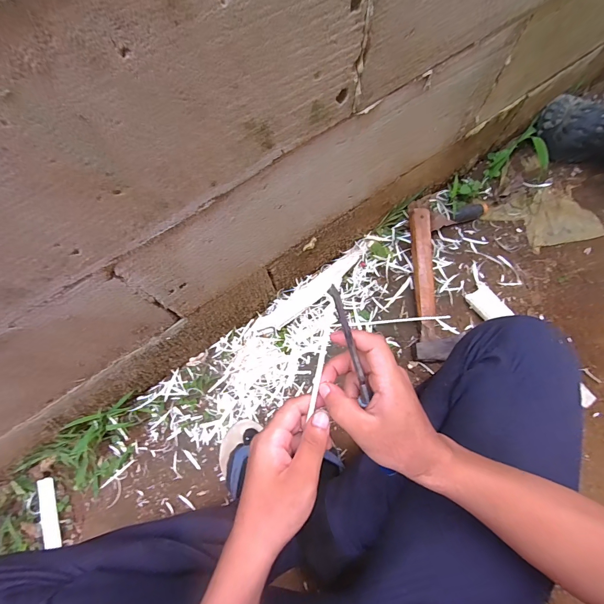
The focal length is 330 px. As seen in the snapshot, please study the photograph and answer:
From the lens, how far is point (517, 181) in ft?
2.53

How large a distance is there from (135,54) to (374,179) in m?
0.40

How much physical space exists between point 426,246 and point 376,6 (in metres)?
0.47

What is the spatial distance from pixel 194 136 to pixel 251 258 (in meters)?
0.23

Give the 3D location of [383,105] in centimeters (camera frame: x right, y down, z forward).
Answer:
(9.5, -22.9, 38.3)

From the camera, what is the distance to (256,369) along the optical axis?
646mm

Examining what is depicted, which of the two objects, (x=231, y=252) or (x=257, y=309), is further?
(x=257, y=309)

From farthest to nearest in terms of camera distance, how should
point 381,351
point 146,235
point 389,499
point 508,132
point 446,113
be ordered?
point 508,132 > point 446,113 > point 389,499 > point 146,235 > point 381,351

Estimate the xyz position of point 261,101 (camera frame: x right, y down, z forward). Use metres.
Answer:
(-0.033, -0.167, 0.273)

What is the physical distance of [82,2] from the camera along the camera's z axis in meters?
0.16

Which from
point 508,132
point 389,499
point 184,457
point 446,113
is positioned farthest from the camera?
point 508,132

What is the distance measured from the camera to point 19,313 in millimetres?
300

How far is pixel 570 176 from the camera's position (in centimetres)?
77.7

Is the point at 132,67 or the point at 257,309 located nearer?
the point at 132,67

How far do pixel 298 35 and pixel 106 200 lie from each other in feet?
0.63

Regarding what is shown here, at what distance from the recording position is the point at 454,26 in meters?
0.34

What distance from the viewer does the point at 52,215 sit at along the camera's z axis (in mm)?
245

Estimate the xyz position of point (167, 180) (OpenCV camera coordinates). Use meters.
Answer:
(-0.114, -0.103, 0.278)

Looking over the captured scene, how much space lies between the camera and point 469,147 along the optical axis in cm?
65.0

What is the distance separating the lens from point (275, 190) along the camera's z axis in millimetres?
386

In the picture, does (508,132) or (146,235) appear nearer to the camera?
(146,235)

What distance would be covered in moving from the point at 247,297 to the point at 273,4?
1.401 ft

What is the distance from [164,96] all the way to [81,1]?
0.205 ft
